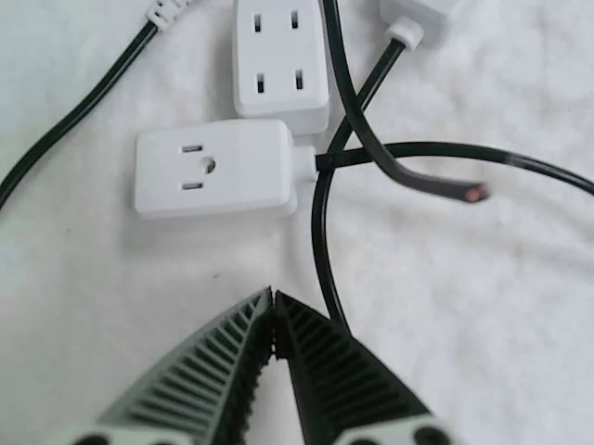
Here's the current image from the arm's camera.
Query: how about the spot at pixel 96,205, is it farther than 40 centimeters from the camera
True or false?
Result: False.
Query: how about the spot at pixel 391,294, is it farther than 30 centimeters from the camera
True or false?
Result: False.
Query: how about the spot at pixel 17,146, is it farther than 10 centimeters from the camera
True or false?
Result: True.
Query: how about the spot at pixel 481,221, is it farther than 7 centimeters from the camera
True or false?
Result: True.
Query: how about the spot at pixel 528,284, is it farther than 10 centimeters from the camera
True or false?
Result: True.
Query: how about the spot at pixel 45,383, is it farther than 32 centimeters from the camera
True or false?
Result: False.
